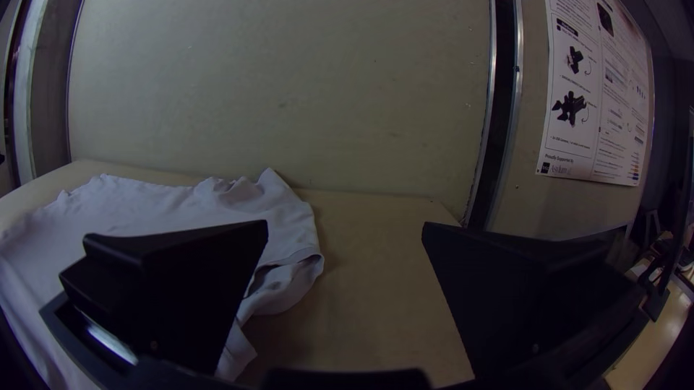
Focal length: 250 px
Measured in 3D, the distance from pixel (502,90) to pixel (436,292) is 20.7 in.
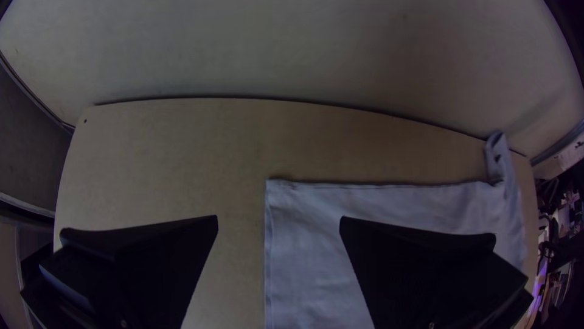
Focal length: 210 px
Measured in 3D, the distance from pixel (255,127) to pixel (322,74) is 3.9 in.
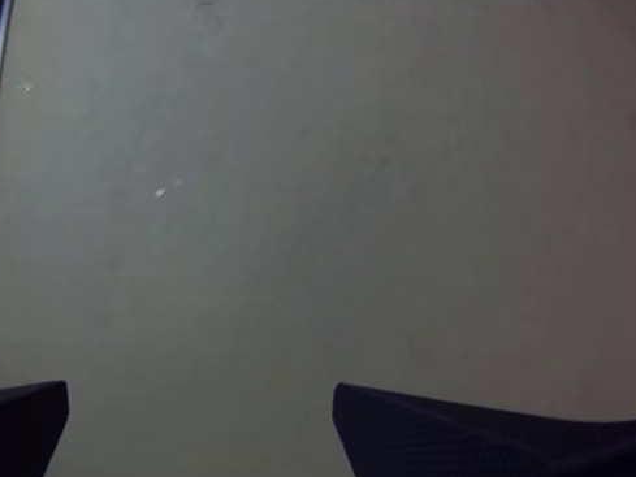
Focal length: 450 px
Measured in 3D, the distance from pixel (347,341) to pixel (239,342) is 5.8 in.
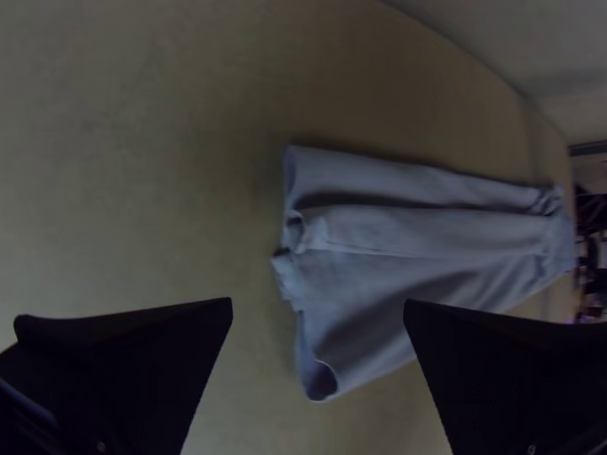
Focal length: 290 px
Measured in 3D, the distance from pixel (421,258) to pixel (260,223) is 5.7 in.
